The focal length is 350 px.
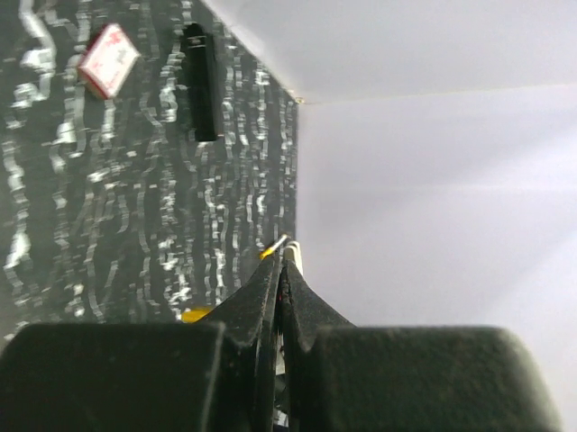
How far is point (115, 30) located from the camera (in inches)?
13.92

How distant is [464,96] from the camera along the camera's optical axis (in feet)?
2.832

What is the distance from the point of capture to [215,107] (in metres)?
0.505

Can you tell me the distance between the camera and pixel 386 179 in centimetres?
91.0

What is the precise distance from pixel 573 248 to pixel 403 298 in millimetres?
375

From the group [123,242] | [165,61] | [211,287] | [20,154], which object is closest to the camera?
[20,154]

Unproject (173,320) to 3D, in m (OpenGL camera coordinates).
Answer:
(-0.142, -0.135, -0.462)

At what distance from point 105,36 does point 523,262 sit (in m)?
0.886

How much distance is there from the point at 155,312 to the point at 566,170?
875mm

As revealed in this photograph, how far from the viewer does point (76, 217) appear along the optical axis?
12.84 inches

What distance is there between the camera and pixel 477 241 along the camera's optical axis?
82.1 cm

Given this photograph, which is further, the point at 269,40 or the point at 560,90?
the point at 560,90

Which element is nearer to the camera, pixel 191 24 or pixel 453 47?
pixel 191 24

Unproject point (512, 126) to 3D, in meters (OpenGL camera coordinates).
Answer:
(0.539, 0.215, -0.817)

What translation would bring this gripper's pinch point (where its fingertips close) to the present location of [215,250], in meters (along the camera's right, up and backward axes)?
(-0.104, -0.033, -0.415)

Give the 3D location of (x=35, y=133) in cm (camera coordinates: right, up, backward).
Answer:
(-20.4, 7.0, -28.9)

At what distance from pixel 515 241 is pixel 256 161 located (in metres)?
0.609

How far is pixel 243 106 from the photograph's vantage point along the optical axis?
654 millimetres

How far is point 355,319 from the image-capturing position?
0.922 meters

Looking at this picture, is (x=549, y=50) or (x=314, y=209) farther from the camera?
(x=314, y=209)

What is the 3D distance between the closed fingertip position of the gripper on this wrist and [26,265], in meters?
0.247

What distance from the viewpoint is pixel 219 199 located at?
0.572m

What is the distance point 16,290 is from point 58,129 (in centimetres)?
14.0

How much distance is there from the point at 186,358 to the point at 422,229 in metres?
0.909

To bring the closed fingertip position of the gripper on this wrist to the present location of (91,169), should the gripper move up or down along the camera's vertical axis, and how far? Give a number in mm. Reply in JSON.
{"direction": "up", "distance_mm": 66}

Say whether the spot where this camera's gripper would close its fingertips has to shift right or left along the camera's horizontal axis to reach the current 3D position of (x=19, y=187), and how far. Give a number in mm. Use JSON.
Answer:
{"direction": "left", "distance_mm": 207}

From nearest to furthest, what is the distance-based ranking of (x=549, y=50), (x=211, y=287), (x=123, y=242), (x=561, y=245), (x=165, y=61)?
1. (x=123, y=242)
2. (x=165, y=61)
3. (x=211, y=287)
4. (x=549, y=50)
5. (x=561, y=245)
